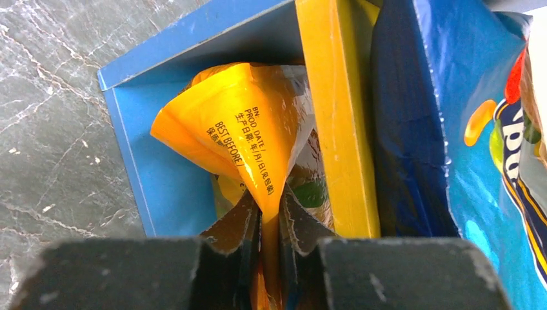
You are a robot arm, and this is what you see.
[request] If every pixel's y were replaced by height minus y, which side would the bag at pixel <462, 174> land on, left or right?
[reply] right
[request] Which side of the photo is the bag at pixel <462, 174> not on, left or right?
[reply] left
